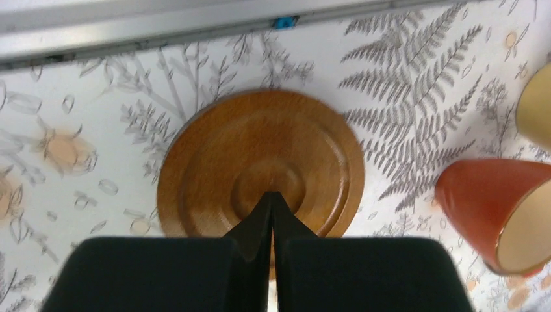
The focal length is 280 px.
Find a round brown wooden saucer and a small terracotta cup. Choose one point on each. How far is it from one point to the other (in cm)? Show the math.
Round brown wooden saucer: pixel (260, 156), depth ≈ 13.8 cm
Small terracotta cup: pixel (487, 201), depth ≈ 14.8 cm
Gap across the image ≈ 12.4 cm
Depth gap = 14.8 − 13.8 = 1.0 cm
Distance = √(gap across the image² + depth gap²) = √(12.4² + 1.0²) = 12.4 cm
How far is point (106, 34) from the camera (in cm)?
11.0
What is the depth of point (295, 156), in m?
0.14
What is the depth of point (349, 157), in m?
0.15
